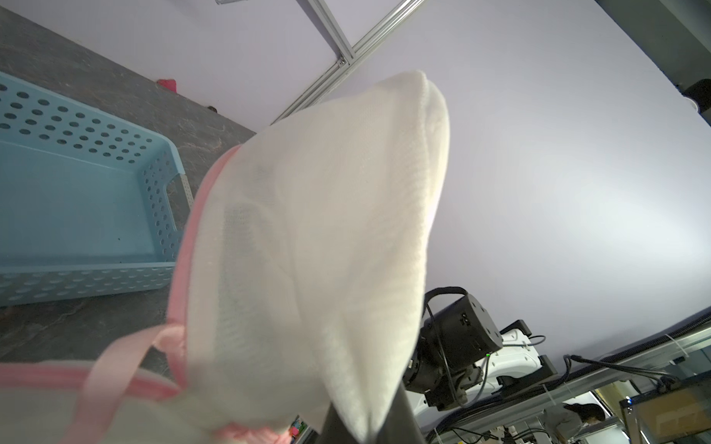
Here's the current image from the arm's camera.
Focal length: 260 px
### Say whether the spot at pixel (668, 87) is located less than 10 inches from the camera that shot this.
no

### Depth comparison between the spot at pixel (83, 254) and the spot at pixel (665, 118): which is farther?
the spot at pixel (665, 118)

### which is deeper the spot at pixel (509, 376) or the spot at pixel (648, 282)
the spot at pixel (648, 282)

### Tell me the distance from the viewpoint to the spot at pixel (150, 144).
15.7 inches

